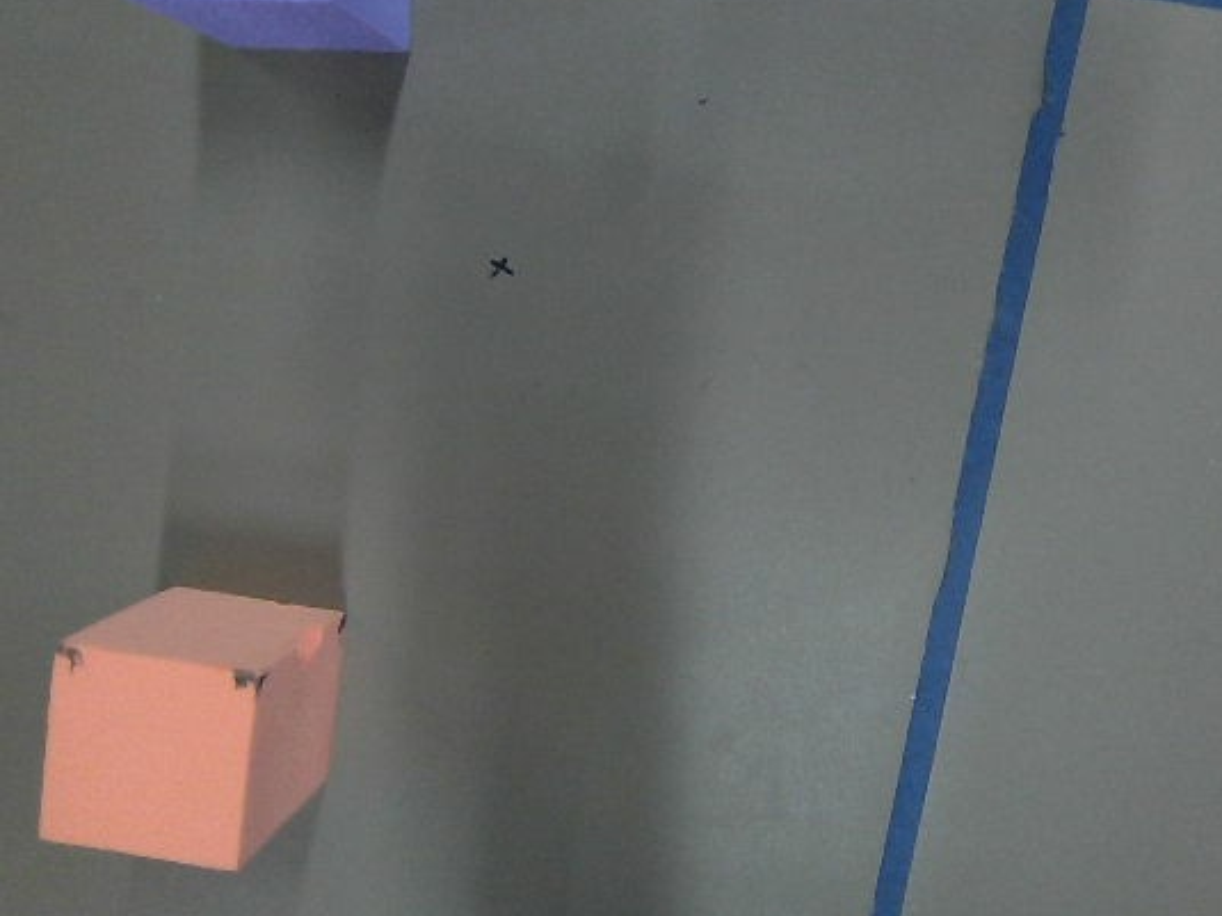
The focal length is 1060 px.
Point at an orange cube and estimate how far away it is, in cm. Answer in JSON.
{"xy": [190, 734], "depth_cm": 29.7}
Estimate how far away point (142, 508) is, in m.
0.355
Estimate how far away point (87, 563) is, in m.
0.358
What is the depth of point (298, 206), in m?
0.346
